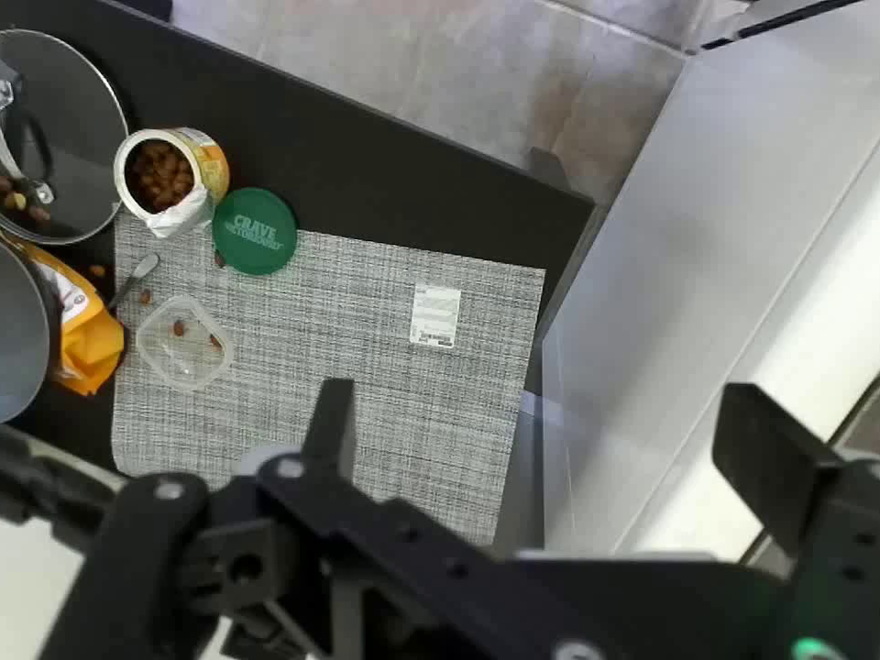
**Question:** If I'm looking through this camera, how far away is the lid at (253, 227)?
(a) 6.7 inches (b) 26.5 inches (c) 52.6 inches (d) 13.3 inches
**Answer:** b

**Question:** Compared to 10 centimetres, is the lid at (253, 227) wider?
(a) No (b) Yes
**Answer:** a

